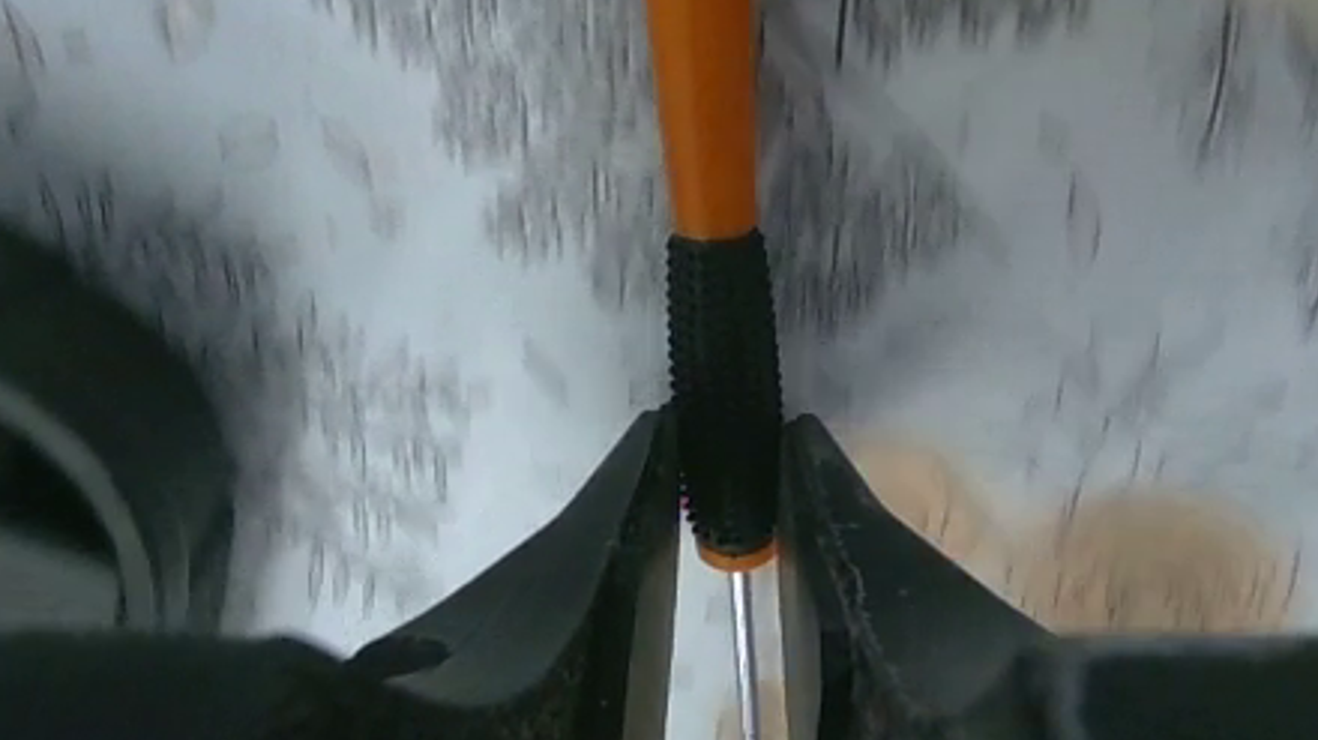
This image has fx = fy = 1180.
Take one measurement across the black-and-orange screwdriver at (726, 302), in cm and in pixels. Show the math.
Real size ≈ 1.2 cm
Opposite edges: (669, 308), (770, 299)
Size in pixels = √((770 - 669)² + (308 - 299)²) = 101 px
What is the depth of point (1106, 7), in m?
0.13
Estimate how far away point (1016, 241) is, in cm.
14.0
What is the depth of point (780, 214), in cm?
14.0
